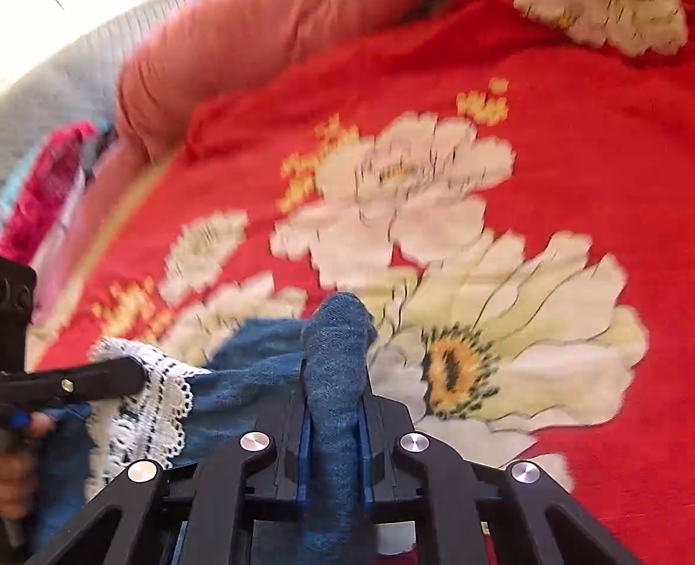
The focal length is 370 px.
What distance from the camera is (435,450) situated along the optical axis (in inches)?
3.02

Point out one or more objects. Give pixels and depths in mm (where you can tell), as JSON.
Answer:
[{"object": "lace", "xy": [147, 414]}, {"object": "blue denim", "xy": [337, 360], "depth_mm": 116}]

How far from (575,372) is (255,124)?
1.517 ft

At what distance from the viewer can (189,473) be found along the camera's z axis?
0.235 feet

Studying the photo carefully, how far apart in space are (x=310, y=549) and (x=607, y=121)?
0.274m

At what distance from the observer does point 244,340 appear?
17.9cm

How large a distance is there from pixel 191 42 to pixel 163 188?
0.258m

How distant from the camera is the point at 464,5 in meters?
0.293

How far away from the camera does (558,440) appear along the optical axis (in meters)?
0.103

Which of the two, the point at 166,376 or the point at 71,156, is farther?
the point at 71,156

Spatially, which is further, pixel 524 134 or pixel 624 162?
pixel 524 134

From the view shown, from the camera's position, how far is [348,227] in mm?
235

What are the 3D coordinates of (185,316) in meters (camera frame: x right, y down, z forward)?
(-0.128, 0.027, 0.268)

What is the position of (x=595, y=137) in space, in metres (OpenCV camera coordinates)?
(0.157, -0.090, 0.176)

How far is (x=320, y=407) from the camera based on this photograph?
0.100m

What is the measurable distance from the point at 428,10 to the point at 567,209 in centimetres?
34.0

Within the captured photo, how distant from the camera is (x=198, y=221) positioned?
0.369 metres

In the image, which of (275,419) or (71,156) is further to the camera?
(71,156)
